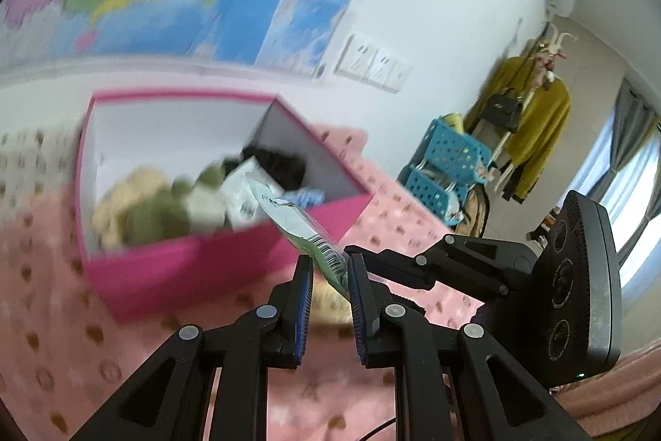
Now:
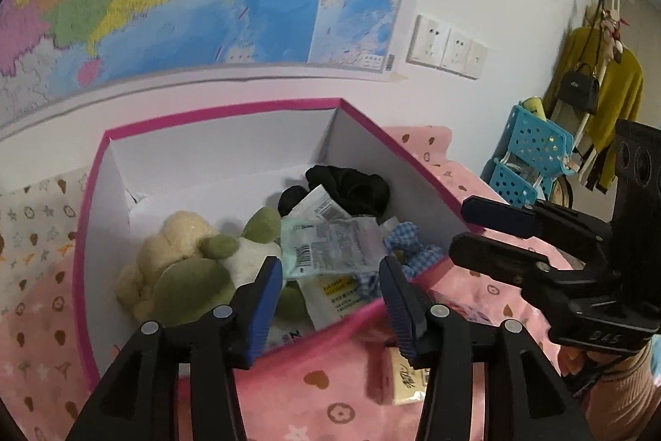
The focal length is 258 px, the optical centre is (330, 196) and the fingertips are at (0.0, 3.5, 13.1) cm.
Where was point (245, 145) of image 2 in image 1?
[197, 123]
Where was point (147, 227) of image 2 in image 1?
[111, 184]
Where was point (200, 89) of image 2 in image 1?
[169, 73]
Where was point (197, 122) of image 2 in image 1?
[163, 101]
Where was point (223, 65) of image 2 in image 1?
[190, 57]
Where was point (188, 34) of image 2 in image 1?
[171, 26]
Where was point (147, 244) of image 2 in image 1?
[116, 193]
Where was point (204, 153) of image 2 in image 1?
[164, 126]
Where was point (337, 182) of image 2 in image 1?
[266, 157]
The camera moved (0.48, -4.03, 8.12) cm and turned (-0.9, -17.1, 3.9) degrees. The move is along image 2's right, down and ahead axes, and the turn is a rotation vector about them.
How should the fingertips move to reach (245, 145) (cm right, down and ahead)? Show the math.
Match in image 1: (197, 123)
Lens distortion: too large to triangulate
Depth ~ 29.6 cm
Right of the camera ~ -10.3 cm
Down from the camera ~ -6.2 cm
Offset = (right, down, depth) - fingertips = (-10.3, -6.2, 29.6) - (0.0, 3.5, 13.1) = (-10.3, -9.7, 16.5) cm
Between the fingers? no
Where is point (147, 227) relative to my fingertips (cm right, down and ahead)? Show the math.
Match in image 1: (111, 184)
Lens distortion: too large to triangulate
Depth ~ 23.5 cm
Right of the camera ~ -20.6 cm
Down from the camera ~ 3.5 cm
Offset = (right, down, depth) - fingertips = (-20.6, 3.5, 23.5) - (0.0, 3.5, 13.1) = (-20.6, 0.0, 10.4) cm
Between the fingers? no
